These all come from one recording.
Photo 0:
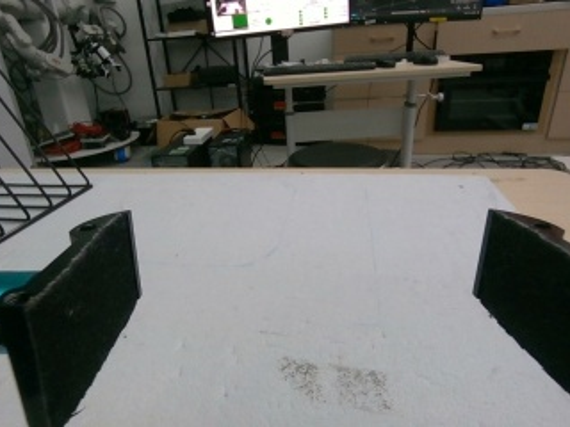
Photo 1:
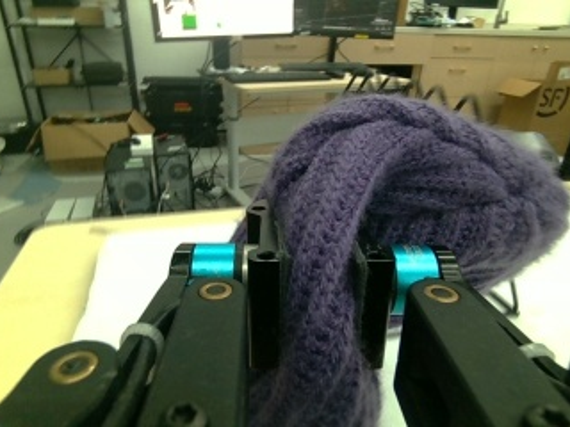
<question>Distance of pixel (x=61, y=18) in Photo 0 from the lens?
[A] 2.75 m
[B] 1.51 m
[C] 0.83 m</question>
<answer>[A]</answer>
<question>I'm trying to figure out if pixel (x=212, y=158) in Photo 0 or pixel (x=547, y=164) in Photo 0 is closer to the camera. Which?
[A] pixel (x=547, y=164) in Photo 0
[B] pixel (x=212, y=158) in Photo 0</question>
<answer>[B]</answer>
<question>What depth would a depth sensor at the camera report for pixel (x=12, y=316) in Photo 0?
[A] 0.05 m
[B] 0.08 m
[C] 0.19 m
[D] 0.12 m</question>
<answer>[A]</answer>
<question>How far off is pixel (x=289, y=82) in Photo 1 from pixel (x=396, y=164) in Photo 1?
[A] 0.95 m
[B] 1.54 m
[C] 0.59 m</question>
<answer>[B]</answer>
